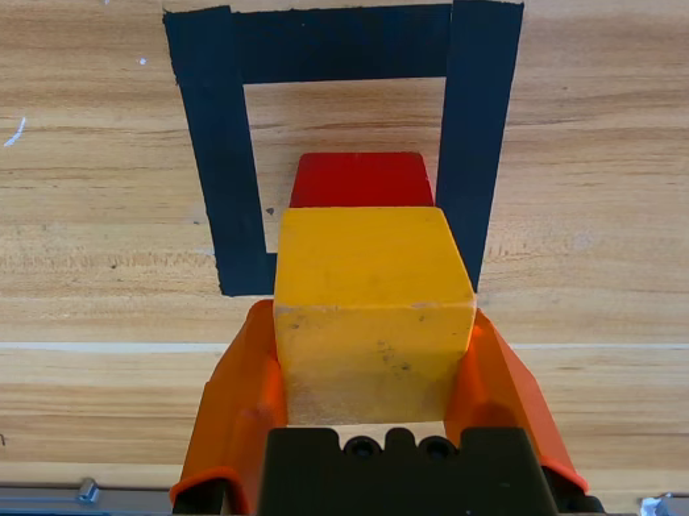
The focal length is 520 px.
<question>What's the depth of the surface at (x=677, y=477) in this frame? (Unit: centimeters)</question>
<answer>26.9 centimeters or so.</answer>
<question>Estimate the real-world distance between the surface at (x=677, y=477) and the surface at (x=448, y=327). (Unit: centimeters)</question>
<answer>That's roughly 24.7 centimeters.</answer>
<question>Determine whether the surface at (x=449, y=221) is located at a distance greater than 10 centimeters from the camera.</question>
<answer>Yes.</answer>
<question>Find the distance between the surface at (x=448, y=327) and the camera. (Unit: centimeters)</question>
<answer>10.9 centimeters.</answer>
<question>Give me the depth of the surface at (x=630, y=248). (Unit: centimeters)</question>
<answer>About 19.0 centimeters from the camera.</answer>
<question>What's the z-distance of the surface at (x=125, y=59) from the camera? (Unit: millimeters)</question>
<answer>Approximately 159 millimeters.</answer>
